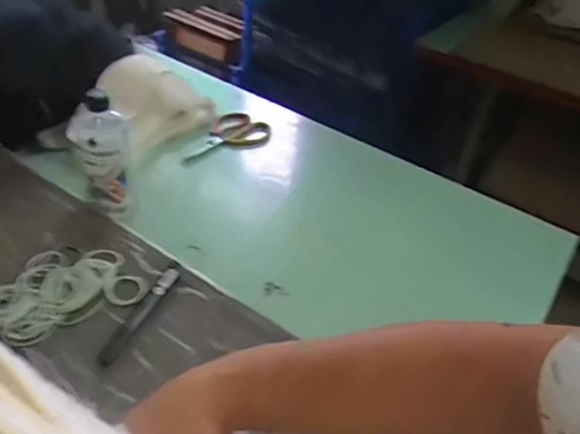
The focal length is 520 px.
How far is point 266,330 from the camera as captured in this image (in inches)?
22.23

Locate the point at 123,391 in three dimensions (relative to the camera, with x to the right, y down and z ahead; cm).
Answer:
(-16.2, 17.0, 50.8)

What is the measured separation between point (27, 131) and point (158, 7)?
1.824 m

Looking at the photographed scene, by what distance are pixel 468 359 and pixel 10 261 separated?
0.547 m

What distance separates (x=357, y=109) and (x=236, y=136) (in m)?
0.794

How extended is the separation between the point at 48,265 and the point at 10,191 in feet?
0.558

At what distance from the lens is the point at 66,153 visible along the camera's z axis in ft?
2.771

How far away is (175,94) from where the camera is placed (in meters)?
0.933

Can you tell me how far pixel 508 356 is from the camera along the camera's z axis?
32.3cm

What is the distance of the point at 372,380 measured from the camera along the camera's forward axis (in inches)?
12.87

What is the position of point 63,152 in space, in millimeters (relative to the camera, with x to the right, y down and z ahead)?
(-366, -104, 844)

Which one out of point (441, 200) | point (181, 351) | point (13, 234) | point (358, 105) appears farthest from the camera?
point (358, 105)

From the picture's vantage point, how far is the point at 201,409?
325 mm

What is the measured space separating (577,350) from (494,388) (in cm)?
5.6

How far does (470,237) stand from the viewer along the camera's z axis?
98.2cm

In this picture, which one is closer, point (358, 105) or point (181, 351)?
point (181, 351)

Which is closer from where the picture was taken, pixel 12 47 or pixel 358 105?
pixel 12 47

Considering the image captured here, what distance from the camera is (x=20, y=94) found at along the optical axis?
32.34 inches

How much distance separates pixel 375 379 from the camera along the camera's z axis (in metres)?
0.329

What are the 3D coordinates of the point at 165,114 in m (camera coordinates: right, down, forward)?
(-0.216, -0.179, 0.905)

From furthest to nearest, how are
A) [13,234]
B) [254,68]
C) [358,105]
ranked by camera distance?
1. [254,68]
2. [358,105]
3. [13,234]

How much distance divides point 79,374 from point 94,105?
340 millimetres

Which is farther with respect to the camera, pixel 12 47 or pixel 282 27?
pixel 282 27
